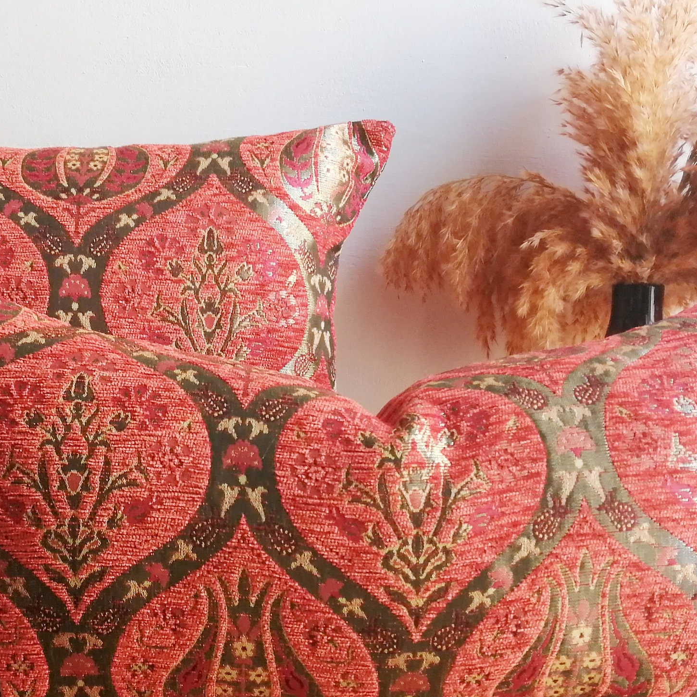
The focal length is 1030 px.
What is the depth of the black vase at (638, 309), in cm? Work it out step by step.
Edge pixels: (610, 309), (663, 309)
Actual size ≈ 5.2 cm
Size in the image = 663 − 610 = 53 px
Depth = focal length × actual size / size in the image = 1030 × 5.2 / 53 = 101.1 cm
